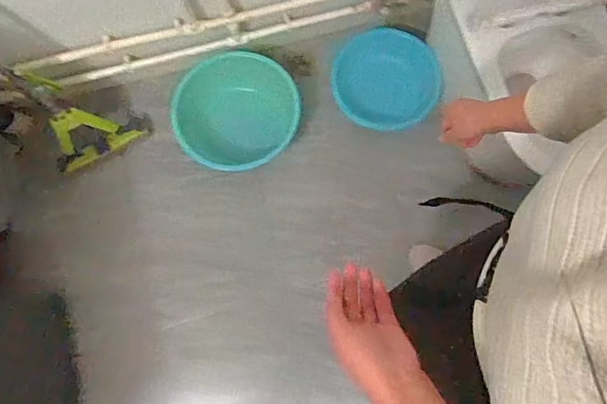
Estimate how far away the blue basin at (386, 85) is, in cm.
148.3
